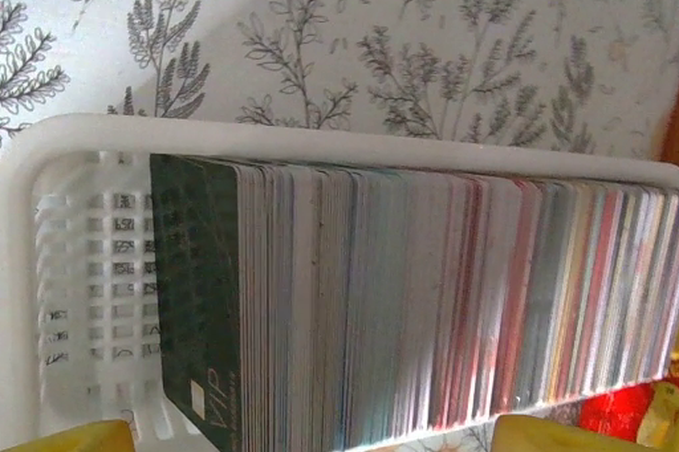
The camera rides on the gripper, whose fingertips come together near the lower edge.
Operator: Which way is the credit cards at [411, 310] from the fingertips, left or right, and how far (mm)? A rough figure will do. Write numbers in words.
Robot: Right: thirty millimetres
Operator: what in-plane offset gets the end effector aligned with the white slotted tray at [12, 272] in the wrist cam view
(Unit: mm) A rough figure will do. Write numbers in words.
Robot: Left: sixty-nine millimetres, up: fifteen millimetres
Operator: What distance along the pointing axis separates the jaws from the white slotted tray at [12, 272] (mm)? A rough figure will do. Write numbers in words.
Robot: Thirty-six millimetres
